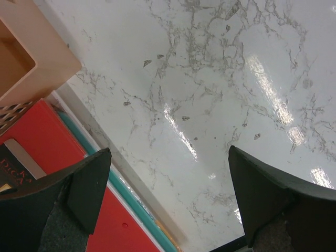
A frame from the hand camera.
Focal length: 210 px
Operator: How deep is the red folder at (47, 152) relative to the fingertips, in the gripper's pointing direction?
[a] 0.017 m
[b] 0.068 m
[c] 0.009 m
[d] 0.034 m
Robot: [b]
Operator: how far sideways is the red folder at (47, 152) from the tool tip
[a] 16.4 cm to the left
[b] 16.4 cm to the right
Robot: [a]
